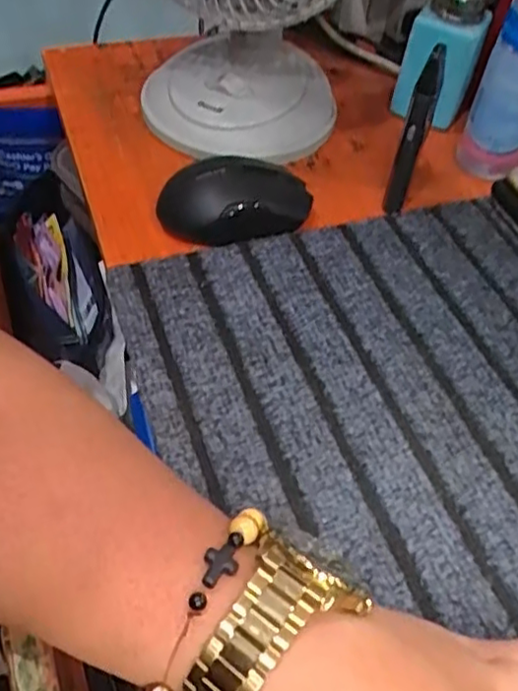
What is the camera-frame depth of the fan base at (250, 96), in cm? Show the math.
Opposite edges: (139, 98), (335, 100)
True size across the view: about 15.0 cm
Apparent size = sqrt((335 - 139)^2 + (100 - 98)^2) = 196 px
Focal length: about 640 px
Depth = focal length * true size / apparent size = 640 * 15.0 / 196 = 49.0 cm
